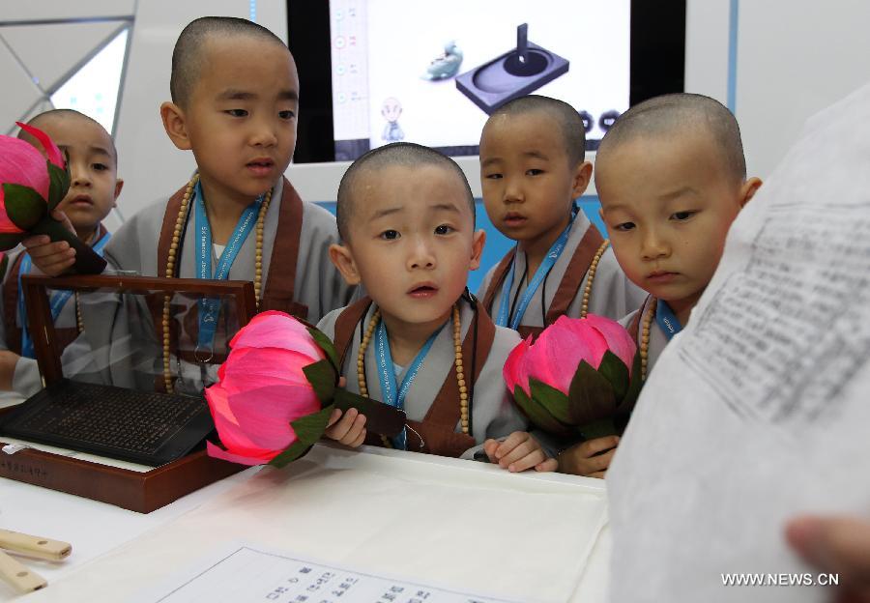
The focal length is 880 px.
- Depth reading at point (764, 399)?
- 51.3cm.
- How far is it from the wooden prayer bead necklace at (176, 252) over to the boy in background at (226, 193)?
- 11.1cm.
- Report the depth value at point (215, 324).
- 94.3cm.
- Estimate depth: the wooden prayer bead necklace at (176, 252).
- 117.2cm.
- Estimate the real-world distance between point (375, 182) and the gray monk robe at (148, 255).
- 39.2cm.
